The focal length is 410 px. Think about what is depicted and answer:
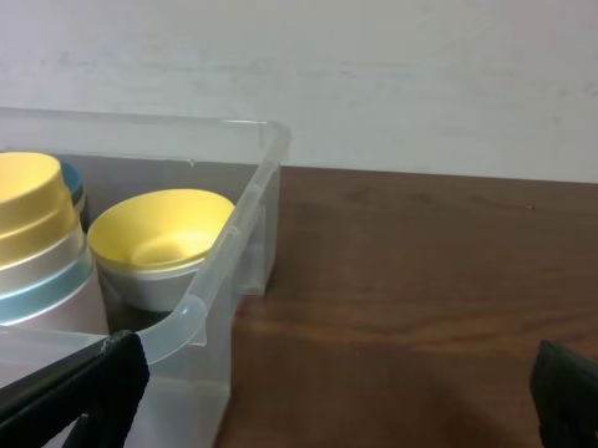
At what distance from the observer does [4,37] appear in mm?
599

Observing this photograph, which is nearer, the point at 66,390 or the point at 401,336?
the point at 66,390

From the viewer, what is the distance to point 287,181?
584 mm

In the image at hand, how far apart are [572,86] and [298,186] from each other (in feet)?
1.251

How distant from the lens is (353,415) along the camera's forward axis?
0.268 metres

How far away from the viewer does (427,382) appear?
0.285 metres

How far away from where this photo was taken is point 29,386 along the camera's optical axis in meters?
0.076

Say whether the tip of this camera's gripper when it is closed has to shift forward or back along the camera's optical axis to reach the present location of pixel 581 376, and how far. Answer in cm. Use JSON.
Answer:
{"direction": "back", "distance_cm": 2.5}

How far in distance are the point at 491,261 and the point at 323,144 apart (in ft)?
0.954

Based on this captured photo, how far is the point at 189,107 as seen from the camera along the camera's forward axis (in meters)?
0.596

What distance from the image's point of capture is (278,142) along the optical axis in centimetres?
33.7

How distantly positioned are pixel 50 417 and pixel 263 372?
0.241 m

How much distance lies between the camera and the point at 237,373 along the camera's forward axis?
301 mm

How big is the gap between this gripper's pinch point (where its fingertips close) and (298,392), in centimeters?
20.8

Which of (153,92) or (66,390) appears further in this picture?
(153,92)

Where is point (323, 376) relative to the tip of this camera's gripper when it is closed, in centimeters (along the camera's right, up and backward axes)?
(1.1, -7.7, -20.1)

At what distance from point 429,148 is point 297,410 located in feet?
1.369

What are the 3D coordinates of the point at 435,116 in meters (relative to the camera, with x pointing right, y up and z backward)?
(0.187, 0.147, -0.536)

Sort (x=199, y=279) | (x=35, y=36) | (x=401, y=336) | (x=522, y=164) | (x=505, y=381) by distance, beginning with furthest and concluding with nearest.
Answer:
(x=35, y=36) > (x=522, y=164) > (x=401, y=336) > (x=505, y=381) > (x=199, y=279)

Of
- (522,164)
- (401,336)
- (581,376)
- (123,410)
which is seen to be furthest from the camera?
(522,164)

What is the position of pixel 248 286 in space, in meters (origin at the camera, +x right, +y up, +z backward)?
(-0.045, -0.057, -0.374)

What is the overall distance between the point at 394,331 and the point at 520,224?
249mm

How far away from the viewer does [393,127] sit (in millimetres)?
556

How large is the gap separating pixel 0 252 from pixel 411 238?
14.31 inches

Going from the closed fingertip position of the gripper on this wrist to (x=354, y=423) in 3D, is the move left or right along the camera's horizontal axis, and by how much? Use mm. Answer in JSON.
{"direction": "right", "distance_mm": 29}

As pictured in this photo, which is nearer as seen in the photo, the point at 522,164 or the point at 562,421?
the point at 562,421

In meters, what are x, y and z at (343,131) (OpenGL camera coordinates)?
(0.064, 0.132, -0.572)
